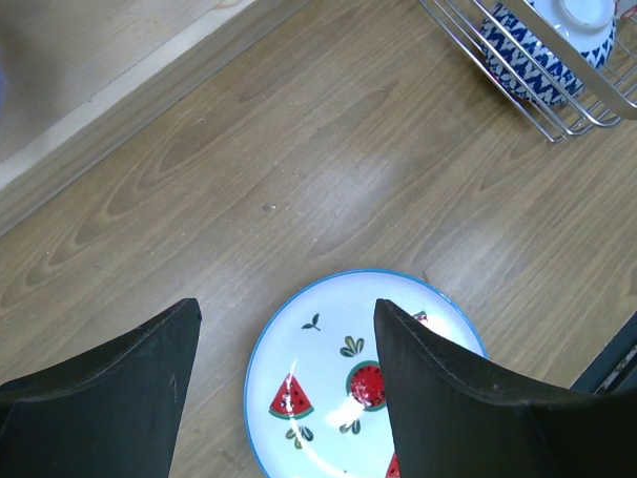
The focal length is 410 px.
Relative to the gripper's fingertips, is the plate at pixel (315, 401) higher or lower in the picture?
lower
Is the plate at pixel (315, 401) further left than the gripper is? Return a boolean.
false
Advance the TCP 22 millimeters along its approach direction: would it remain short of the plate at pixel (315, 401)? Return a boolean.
true
